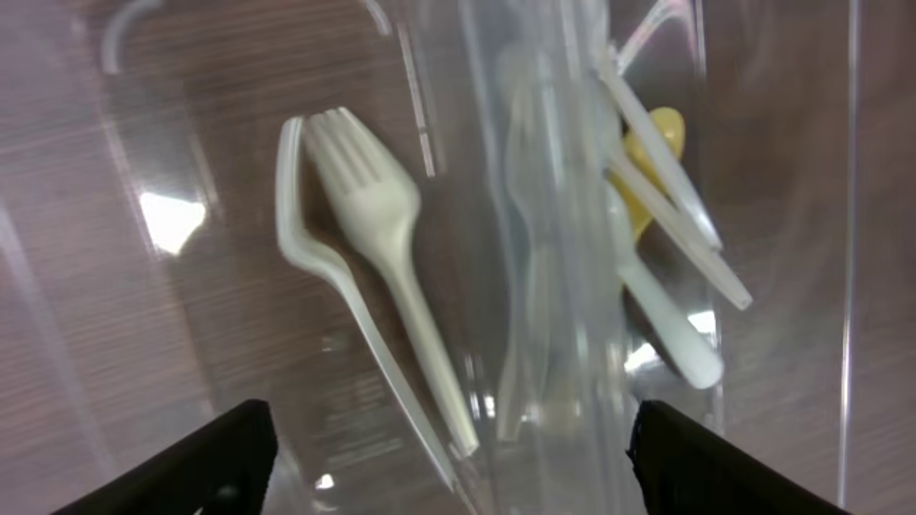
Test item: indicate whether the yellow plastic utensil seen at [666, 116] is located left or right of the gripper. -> right
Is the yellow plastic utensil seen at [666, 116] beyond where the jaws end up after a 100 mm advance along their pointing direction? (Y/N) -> Y
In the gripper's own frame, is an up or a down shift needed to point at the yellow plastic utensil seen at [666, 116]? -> up
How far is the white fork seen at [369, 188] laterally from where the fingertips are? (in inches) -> left 1.3 in
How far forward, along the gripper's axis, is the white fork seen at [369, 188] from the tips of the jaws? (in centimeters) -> around 10.6 cm
